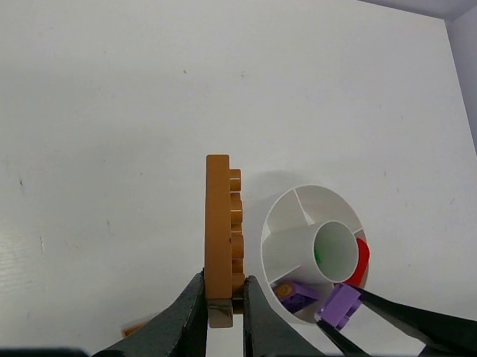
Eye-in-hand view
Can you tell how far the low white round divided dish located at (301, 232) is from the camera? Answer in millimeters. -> 401
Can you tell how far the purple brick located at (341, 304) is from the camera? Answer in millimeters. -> 296
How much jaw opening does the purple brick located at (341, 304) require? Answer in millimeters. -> 20
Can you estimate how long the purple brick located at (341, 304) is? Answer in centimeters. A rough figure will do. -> 3
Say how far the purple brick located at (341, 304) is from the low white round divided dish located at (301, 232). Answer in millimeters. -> 119
